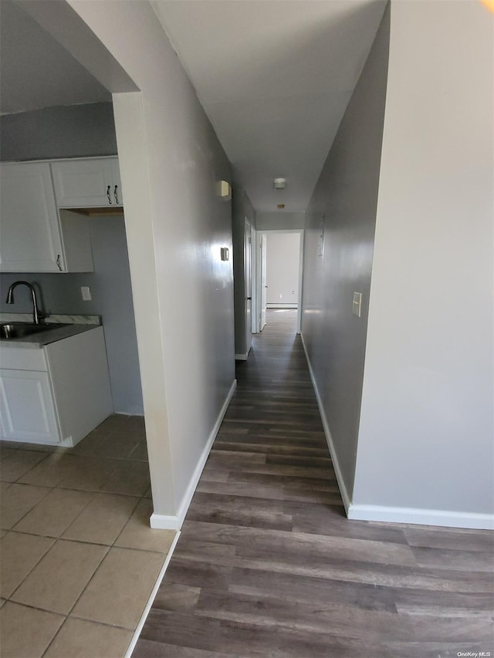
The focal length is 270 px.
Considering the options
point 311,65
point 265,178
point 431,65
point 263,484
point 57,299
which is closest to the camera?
point 431,65

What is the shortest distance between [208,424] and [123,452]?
688 millimetres

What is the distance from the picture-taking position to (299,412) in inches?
106

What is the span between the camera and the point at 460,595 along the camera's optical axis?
47.2 inches

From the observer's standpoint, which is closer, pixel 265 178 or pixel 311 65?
pixel 311 65

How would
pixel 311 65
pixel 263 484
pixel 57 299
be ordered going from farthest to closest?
pixel 57 299, pixel 263 484, pixel 311 65

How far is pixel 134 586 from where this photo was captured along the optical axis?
1.21 meters

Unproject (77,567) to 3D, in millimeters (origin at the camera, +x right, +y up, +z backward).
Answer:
(-808, -1138, -1298)

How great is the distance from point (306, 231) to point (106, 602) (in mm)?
4906

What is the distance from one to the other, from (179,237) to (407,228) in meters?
1.08

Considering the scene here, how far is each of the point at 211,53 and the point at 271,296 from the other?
7839mm

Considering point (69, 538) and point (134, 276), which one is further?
point (69, 538)

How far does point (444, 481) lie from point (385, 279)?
114 centimetres

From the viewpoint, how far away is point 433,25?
104 centimetres

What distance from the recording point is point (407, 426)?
139 cm

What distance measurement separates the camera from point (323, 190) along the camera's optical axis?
2.77m

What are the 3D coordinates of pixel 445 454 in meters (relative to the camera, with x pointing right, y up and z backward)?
(1.03, -0.65, -1.41)

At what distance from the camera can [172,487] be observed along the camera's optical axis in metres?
1.43

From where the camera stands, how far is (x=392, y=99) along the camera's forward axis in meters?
1.09

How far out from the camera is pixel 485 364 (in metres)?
1.28

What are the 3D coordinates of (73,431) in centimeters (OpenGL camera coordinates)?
(-139, -82, -218)

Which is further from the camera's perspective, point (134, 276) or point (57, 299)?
point (57, 299)

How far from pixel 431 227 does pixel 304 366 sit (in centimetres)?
290
